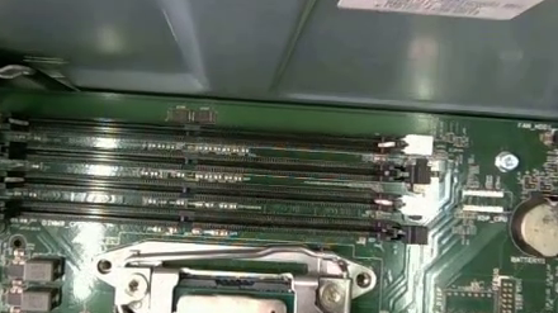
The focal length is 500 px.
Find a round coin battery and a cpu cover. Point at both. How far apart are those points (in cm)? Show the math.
Round coin battery: at (544, 224), depth ≈ 18.1 cm
Cpu cover: at (140, 287), depth ≈ 17.6 cm
Gap in the image plane ≈ 14.7 cm
Depth gap = 18.1 - 17.6 = 0.5 cm
Distance = √(gap in the image plane² + depth gap²) = √(14.7² + 0.5²) = 14.7 cm
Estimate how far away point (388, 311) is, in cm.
18.4
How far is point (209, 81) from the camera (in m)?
0.162
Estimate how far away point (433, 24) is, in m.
0.091
